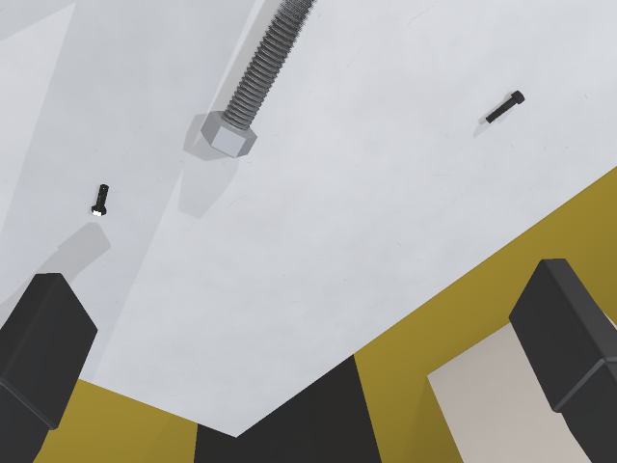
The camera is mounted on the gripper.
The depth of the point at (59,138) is 11 in.
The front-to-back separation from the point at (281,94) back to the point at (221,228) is 2 in.
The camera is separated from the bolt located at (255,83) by 10 in.
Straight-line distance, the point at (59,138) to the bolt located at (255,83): 6 in.
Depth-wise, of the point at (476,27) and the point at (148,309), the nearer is the point at (476,27).
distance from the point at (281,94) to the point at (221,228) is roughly 5 in
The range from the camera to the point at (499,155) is 13 in.
